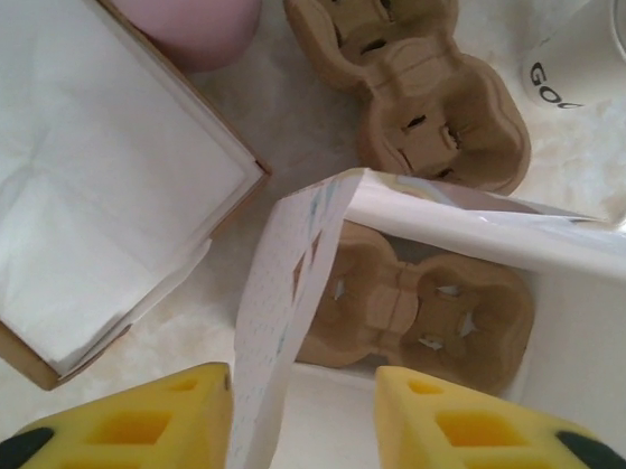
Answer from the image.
| range to the napkin box at (73, 209) | 0.283 m |
| point (56, 231) to the napkin box at (73, 209) dist | 0.019 m |
| point (343, 458) depth value | 0.367 m |
| point (56, 231) z-depth | 0.285 m |
| nearer the camera, point (292, 57) or point (598, 309) | point (598, 309) |
| point (349, 354) camera distance | 0.321 m |
| point (569, 394) depth (from camera) | 0.296 m |
